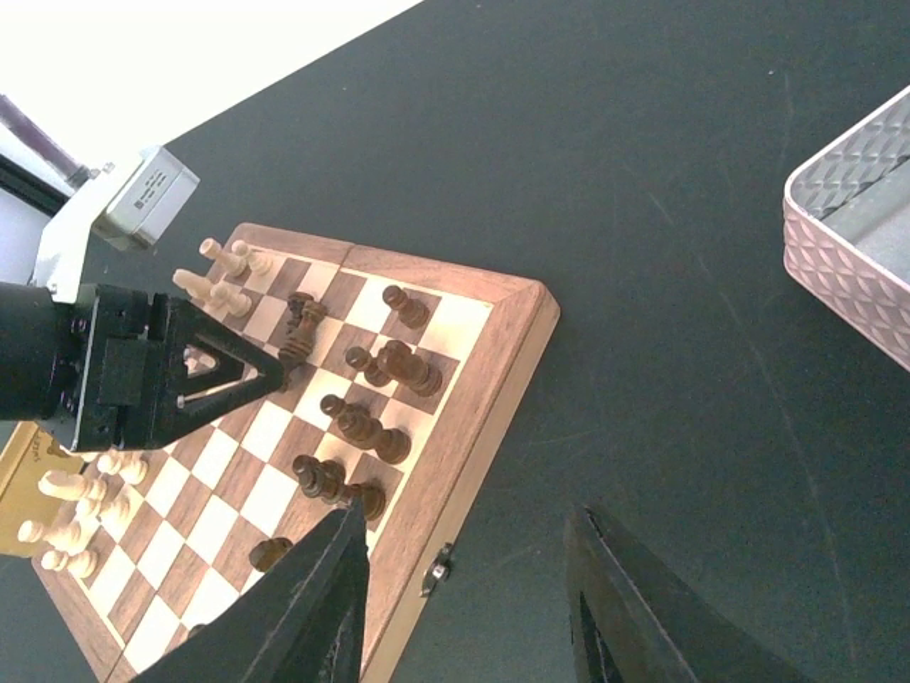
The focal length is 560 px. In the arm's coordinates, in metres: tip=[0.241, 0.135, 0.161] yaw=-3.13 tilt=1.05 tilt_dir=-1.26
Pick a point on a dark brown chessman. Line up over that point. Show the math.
Dark brown chessman: at (413, 312)
Going straight down, the gripper lands at: (647, 607)
Error right in the image: about -0.090 m
Error up in the image: about 0.142 m
Image right, in the arm's axes = (cos(yaw), sin(yaw)) = (cos(-3.13), sin(-3.13)) = (-1.000, -0.012)
Image up, in the arm's axes = (-sin(yaw), cos(yaw)) = (0.012, -1.000)
Move = error right * image right + error up * image up = -0.090 * (-1.000, -0.012) + 0.142 * (0.012, -1.000) = (0.092, -0.141) m
Target = tip + move = (0.241, 0.135) + (0.092, -0.141) = (0.333, -0.006) m
Distance to move = sqrt(0.092^2 + (-0.141)^2) = 0.168 m
Lined up before moving (within 0.02 m)? 0.168 >= 0.02, so no
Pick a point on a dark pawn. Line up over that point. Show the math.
Dark pawn: at (359, 356)
Going straight down, the gripper lands at: (647, 607)
Error right in the image: about -0.112 m
Error up in the image: about 0.114 m
Image right, in the arm's axes = (cos(yaw), sin(yaw)) = (cos(-3.13), sin(-3.13)) = (-1.000, -0.012)
Image up, in the arm's axes = (-sin(yaw), cos(yaw)) = (0.012, -1.000)
Move = error right * image right + error up * image up = -0.112 * (-1.000, -0.012) + 0.114 * (0.012, -1.000) = (0.113, -0.113) m
Target = tip + move = (0.241, 0.135) + (0.113, -0.113) = (0.354, 0.022) m
Distance to move = sqrt(0.113^2 + (-0.113)^2) = 0.160 m
Lined up before moving (within 0.02 m)? 0.160 >= 0.02, so no
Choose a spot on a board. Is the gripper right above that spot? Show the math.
Board: at (219, 491)
Going straight down, the gripper lands at: (647, 607)
Error right in the image: about -0.225 m
Error up in the image: about 0.066 m
Image right, in the arm's axes = (cos(yaw), sin(yaw)) = (cos(-3.13), sin(-3.13)) = (-1.000, -0.012)
Image up, in the arm's axes = (-sin(yaw), cos(yaw)) = (0.012, -1.000)
Move = error right * image right + error up * image up = -0.225 * (-1.000, -0.012) + 0.066 * (0.012, -1.000) = (0.226, -0.063) m
Target = tip + move = (0.241, 0.135) + (0.226, -0.063) = (0.467, 0.072) m
Distance to move = sqrt(0.226^2 + (-0.063)^2) = 0.235 m
Lined up (within 0.02 m)? 0.235 >= 0.02, so no
